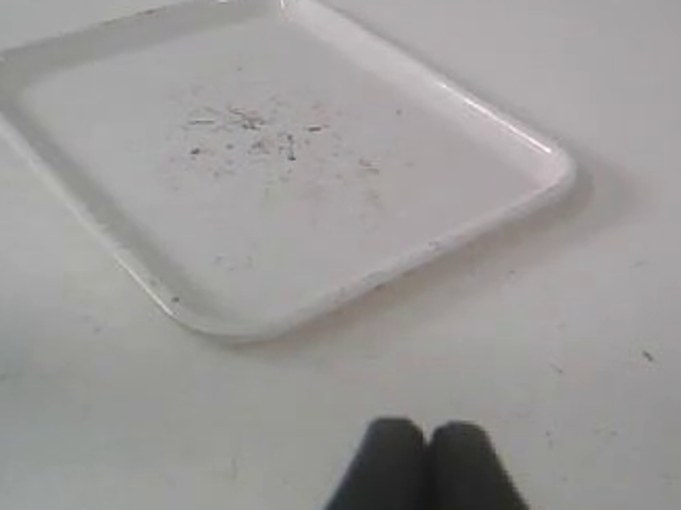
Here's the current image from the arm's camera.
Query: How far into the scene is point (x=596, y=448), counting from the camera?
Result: 13 inches.
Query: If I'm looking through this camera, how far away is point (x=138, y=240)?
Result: 16 inches.
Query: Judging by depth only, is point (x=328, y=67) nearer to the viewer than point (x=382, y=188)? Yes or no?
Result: No.
